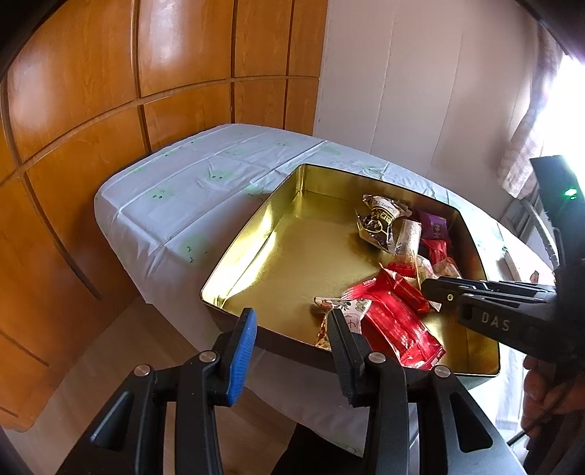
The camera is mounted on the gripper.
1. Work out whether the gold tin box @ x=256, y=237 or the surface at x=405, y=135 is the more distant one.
I'd go with the surface at x=405, y=135.
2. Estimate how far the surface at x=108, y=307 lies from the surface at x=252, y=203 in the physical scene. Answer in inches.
approx 29.0 inches
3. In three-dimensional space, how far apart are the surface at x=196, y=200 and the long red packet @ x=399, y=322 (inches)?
Straight line: 13.0 inches.
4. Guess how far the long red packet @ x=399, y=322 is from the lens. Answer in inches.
Roughly 7.5 inches.
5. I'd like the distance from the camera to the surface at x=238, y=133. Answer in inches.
Roughly 23.0 inches.
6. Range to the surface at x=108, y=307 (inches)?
The surface at x=108, y=307 sits about 24.4 inches away.
